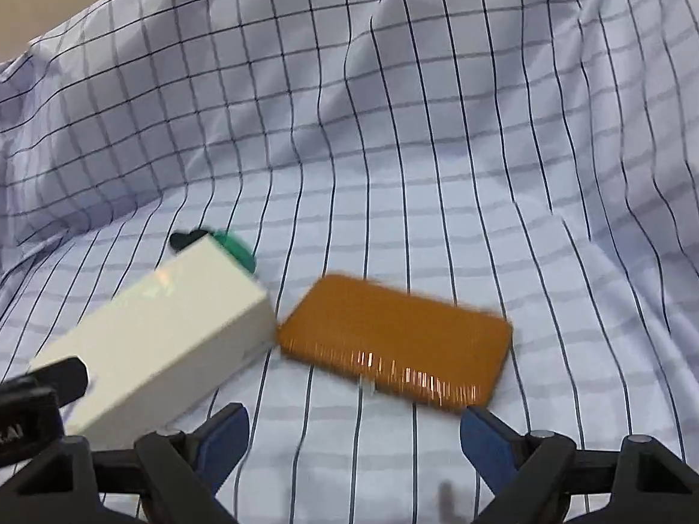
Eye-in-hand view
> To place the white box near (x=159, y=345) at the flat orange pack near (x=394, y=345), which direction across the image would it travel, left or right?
right
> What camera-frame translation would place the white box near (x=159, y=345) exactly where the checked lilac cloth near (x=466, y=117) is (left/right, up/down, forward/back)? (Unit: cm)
right by 22.1, up by 19.4 and forward by 11.6
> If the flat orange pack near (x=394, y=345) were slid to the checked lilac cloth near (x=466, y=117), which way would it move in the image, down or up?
up
